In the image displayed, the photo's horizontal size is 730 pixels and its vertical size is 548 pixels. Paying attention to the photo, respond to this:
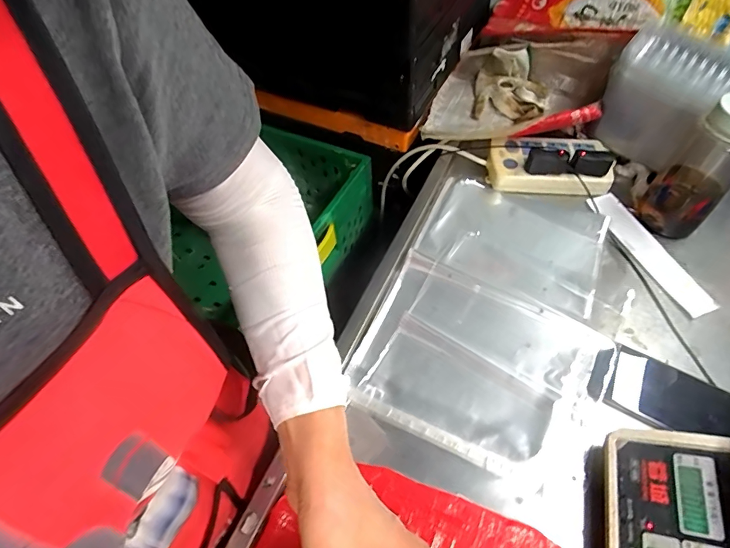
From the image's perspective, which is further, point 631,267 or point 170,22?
point 631,267

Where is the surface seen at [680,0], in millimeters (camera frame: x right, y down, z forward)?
(582, -503, 740)

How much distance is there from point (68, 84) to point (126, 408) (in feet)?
0.436

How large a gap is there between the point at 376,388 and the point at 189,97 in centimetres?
34.5

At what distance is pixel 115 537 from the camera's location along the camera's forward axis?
20.6 centimetres

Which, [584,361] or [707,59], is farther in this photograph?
[707,59]

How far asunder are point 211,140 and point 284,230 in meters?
0.091

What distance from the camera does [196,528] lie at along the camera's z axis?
35.8cm

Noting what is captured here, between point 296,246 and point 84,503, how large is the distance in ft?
0.654

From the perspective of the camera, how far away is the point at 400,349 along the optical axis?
49.8cm

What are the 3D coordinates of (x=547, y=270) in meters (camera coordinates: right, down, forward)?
(0.245, -0.005, 0.552)

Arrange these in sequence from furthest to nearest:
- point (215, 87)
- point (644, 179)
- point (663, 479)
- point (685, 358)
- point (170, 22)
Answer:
point (644, 179), point (685, 358), point (663, 479), point (215, 87), point (170, 22)

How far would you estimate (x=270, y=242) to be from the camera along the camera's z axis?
12.78 inches

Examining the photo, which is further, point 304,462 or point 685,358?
point 685,358

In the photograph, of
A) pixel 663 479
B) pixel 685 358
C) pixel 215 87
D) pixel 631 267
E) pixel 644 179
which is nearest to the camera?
pixel 215 87

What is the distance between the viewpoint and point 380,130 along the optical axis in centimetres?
70.9

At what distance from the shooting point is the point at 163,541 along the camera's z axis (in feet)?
1.055

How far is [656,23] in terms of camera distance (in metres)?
0.687

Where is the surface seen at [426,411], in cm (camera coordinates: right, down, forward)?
(6.9, 15.0, 46.5)

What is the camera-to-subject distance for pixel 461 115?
29.15 inches

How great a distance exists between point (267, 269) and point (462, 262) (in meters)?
0.330

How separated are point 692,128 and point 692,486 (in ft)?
1.390

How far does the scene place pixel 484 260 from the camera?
0.579 meters
